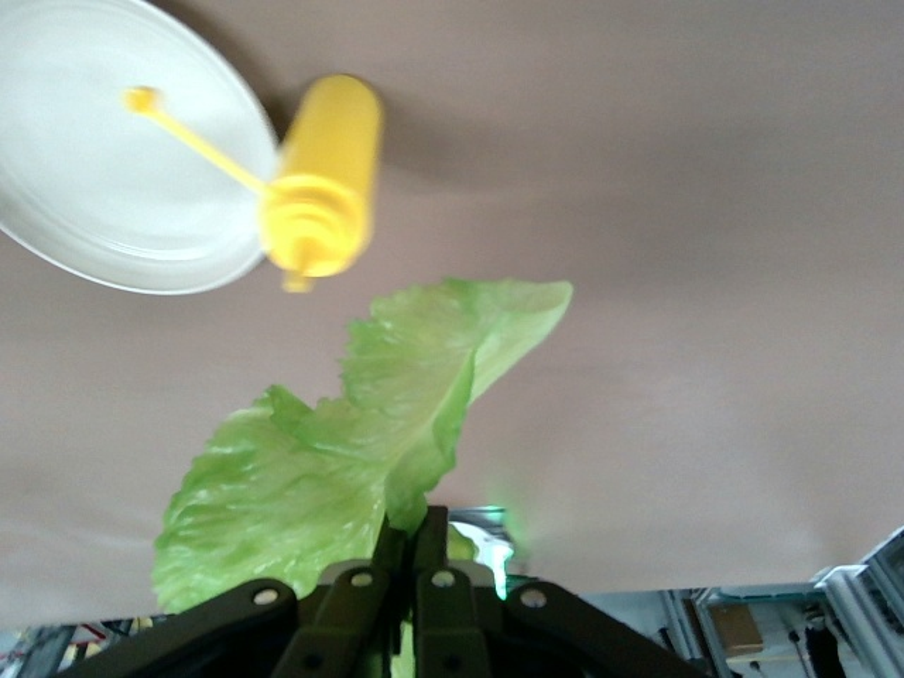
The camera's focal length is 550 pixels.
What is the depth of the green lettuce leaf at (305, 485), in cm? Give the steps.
Actual span ≈ 14.7 cm
Opposite edges: (160, 602), (560, 282)
Span in pixels = √((560 − 160)² + (602 − 282)²) = 512 px
Depth = focal length × actual span ÷ span in pixels = 550 × 14.7 ÷ 512 = 15.8 cm
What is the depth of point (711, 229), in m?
0.409
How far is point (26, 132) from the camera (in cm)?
33.5
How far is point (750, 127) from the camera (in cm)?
35.7
